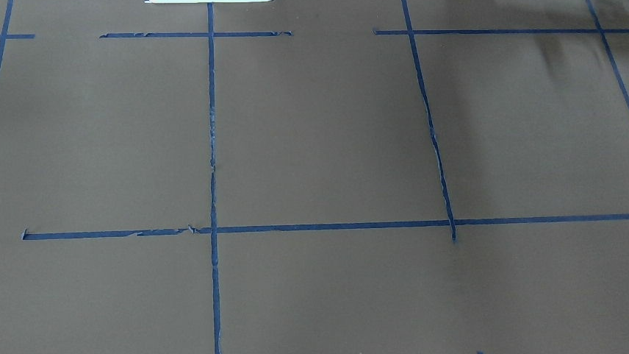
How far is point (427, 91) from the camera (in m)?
0.97
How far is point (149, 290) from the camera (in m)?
0.79
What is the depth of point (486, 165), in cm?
91.0
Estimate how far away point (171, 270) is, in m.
0.81
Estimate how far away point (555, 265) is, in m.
0.84
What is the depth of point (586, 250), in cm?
85.0
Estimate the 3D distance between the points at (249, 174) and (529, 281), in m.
0.49
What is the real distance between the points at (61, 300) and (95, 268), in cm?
6.7
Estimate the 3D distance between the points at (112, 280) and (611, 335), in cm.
78.3
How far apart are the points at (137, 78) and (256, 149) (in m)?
0.26
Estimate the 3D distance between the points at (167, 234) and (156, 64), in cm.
33.6
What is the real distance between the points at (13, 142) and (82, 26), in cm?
27.5
